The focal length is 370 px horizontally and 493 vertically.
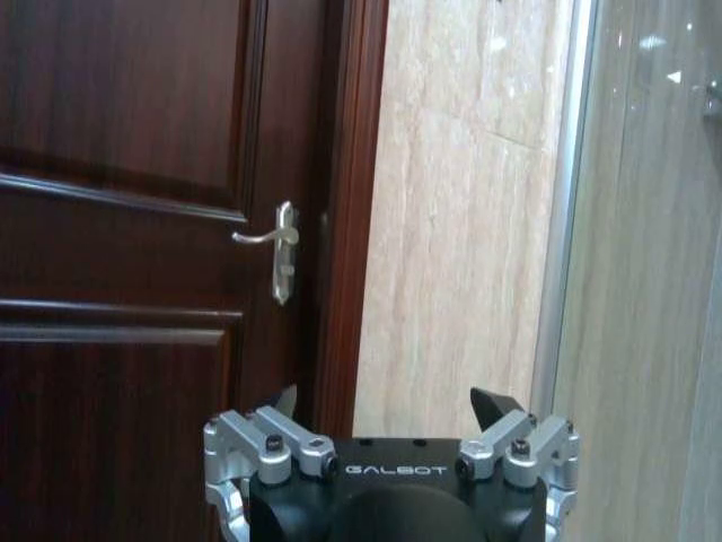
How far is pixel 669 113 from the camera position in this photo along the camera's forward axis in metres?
1.095

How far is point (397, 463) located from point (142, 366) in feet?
2.070

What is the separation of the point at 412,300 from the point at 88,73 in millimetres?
607

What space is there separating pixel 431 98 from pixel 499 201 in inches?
9.22

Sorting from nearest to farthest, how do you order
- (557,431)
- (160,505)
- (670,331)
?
(557,431) → (160,505) → (670,331)

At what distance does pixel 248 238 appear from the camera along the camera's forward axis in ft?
2.131

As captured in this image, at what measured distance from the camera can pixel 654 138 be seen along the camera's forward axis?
106.6 cm

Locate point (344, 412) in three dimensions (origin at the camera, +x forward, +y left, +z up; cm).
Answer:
(66.2, 4.0, -18.6)

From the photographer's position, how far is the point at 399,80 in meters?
0.692

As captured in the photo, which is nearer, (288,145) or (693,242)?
(288,145)

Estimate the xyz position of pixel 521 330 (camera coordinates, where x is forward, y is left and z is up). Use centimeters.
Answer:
(87.2, -36.7, -9.9)

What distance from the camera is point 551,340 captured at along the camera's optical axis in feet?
2.880

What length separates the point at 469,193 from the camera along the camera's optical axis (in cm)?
78.0

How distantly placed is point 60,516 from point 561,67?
3.928ft

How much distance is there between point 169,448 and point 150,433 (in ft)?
0.128

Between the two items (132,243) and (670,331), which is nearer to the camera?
(132,243)

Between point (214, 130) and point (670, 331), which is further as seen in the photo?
point (670, 331)

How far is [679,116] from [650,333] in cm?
50.3

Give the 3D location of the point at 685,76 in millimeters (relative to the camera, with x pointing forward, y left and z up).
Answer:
(1122, -969, 452)

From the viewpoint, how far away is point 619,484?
107.9 centimetres

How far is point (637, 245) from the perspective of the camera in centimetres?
105.4

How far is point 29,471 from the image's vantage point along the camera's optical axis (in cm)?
56.7

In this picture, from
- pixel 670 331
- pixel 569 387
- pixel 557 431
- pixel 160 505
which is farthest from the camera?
pixel 670 331
